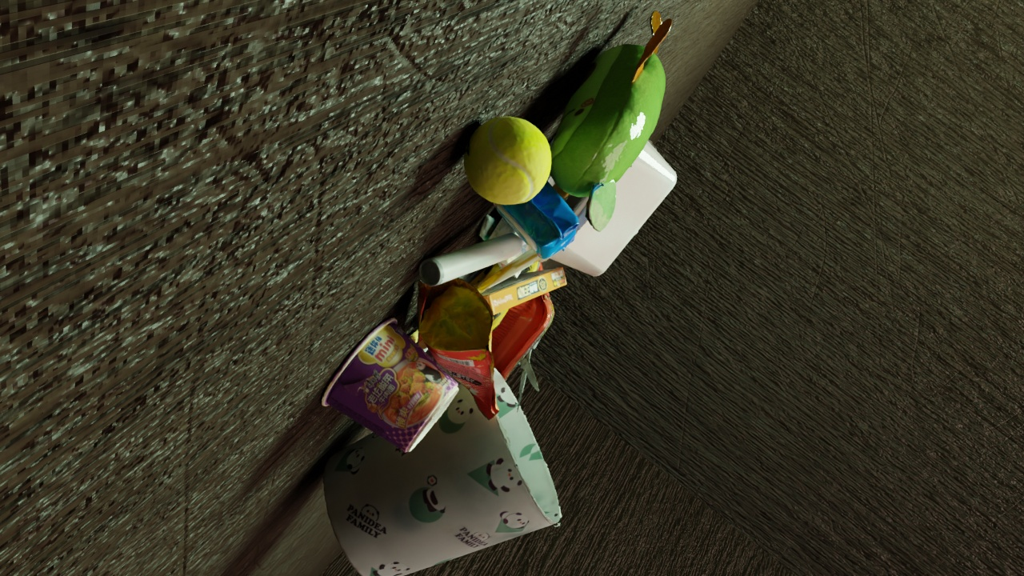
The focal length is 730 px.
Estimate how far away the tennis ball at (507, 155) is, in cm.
54.6
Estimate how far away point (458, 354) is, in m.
0.761
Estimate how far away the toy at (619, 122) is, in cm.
72.6
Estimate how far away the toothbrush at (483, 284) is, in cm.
83.5
